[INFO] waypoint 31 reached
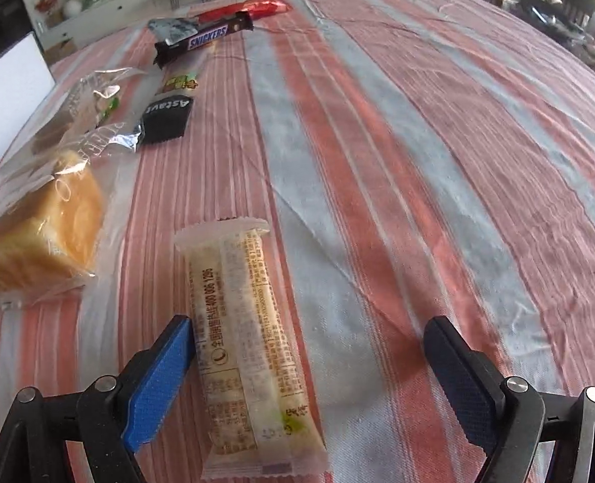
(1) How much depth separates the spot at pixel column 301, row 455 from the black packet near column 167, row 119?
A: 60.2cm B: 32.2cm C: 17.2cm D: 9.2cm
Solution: D: 9.2cm
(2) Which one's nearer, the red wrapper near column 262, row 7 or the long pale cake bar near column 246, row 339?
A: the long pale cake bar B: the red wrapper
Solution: A: the long pale cake bar
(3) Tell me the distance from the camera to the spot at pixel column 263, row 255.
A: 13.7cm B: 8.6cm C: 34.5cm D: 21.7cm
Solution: A: 13.7cm
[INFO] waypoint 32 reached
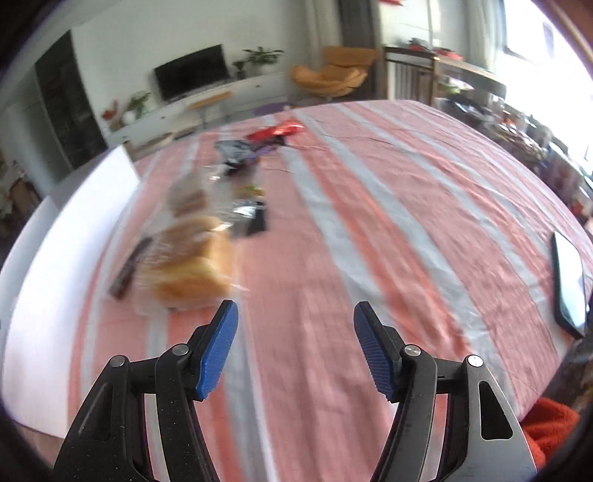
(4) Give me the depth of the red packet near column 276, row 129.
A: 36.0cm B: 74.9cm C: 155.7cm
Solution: A: 36.0cm
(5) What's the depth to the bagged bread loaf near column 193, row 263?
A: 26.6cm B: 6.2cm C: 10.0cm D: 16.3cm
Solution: D: 16.3cm
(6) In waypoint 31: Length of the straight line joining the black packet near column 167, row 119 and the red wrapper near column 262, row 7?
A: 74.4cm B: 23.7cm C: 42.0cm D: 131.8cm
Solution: B: 23.7cm
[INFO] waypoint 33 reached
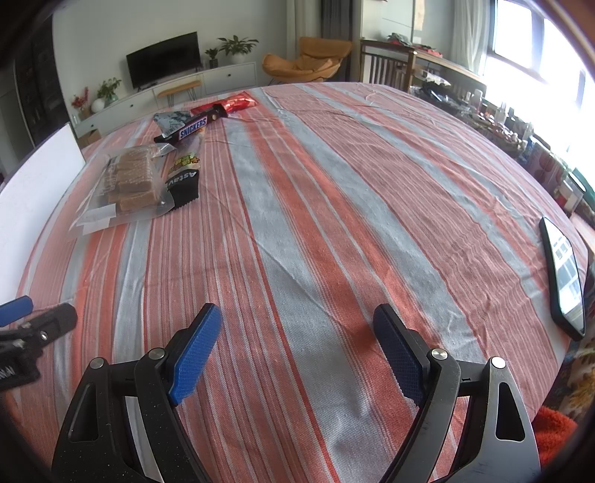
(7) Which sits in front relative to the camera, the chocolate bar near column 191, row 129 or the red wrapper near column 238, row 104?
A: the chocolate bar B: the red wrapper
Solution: A: the chocolate bar
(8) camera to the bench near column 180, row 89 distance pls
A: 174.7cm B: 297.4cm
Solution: A: 174.7cm
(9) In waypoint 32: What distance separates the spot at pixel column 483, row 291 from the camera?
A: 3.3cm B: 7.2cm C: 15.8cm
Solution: C: 15.8cm
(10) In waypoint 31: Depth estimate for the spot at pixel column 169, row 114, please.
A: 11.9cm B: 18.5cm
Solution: B: 18.5cm
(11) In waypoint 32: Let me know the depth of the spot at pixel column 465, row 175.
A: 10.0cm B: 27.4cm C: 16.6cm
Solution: B: 27.4cm
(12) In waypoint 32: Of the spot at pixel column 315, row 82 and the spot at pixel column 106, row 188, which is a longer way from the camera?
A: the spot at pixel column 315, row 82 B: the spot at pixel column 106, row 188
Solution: A: the spot at pixel column 315, row 82
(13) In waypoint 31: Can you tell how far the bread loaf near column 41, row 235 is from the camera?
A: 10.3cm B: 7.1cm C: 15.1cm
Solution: A: 10.3cm
